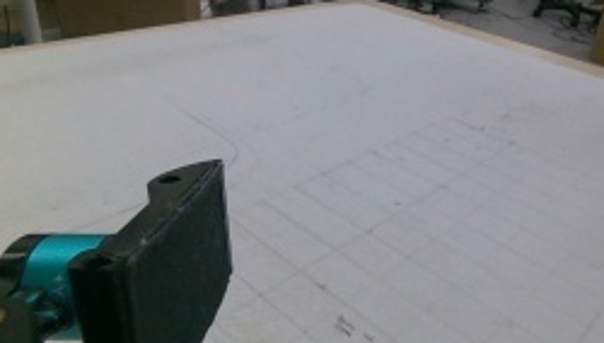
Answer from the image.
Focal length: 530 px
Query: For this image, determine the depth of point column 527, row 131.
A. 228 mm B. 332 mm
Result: B. 332 mm
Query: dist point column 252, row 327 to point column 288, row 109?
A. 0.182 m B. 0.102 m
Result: A. 0.182 m
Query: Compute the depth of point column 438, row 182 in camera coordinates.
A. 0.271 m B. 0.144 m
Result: A. 0.271 m
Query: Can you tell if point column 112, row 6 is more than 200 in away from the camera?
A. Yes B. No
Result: B. No
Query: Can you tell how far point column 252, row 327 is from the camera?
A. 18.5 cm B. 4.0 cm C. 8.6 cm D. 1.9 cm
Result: A. 18.5 cm
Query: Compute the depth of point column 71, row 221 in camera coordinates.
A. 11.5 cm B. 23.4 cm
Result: B. 23.4 cm
